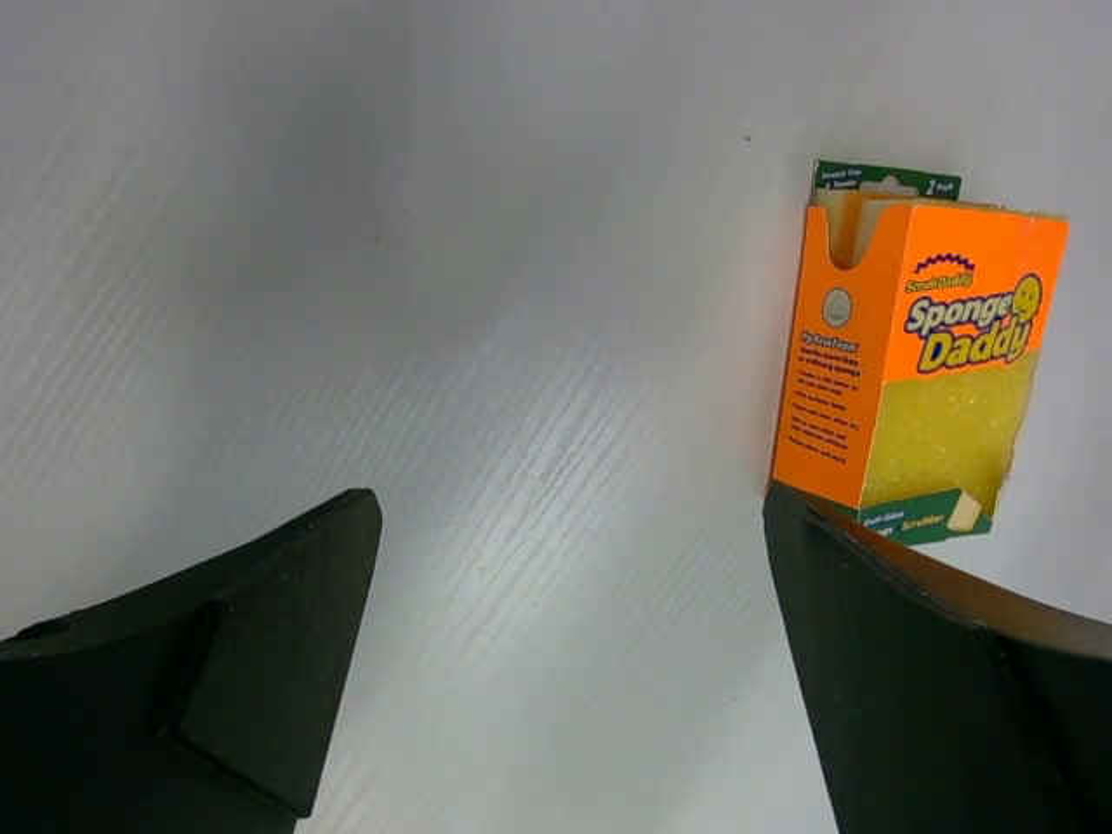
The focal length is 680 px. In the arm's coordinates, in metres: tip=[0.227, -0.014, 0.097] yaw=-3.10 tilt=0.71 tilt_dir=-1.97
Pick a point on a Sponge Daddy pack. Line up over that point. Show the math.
Sponge Daddy pack: pixel (925, 294)
Going straight down, the gripper lands at: (484, 418)
Error right in the image ≈ 0.131 m
Error up in the image ≈ 0.041 m
Image right, in the arm's axes = (cos(yaw), sin(yaw)) = (cos(-3.10), sin(-3.10)) = (-0.999, -0.042)
Image up, in the arm's axes = (-sin(yaw), cos(yaw)) = (0.042, -0.999)
Move = error right × image right + error up × image up = 0.131 × (-0.999, -0.042) + 0.041 × (0.042, -0.999) = (-0.129, -0.046) m
New position = tip + move = (0.227, -0.014) + (-0.129, -0.046) = (0.098, -0.060) m
Distance to move = √((-0.129)² + (-0.046)²) = 0.137 m
Lined up to begin with (within 0.02 m)? 0.137 ≥ 0.02, so no
